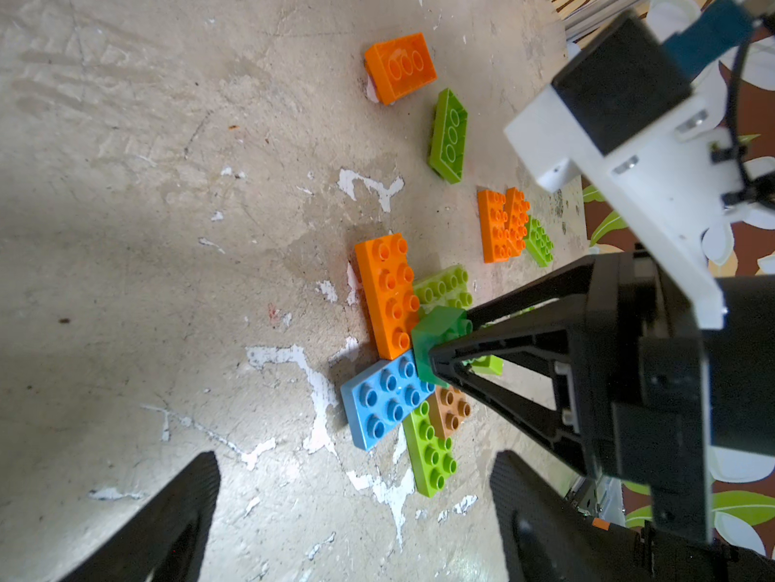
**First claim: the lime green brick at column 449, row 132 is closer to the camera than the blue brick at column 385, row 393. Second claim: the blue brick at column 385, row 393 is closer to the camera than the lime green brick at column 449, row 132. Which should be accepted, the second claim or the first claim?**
the second claim

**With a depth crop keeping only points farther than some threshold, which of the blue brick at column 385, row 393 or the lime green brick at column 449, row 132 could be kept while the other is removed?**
the lime green brick

